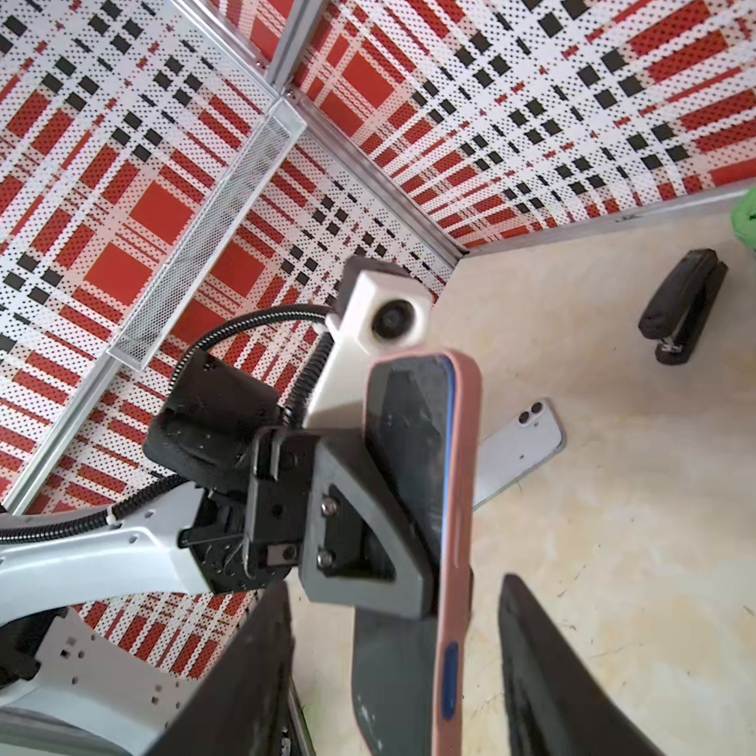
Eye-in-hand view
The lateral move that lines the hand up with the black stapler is 10 inches to the right.
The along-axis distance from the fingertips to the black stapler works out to 12 inches.
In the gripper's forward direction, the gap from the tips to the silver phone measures 13 inches.
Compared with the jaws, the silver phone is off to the right.
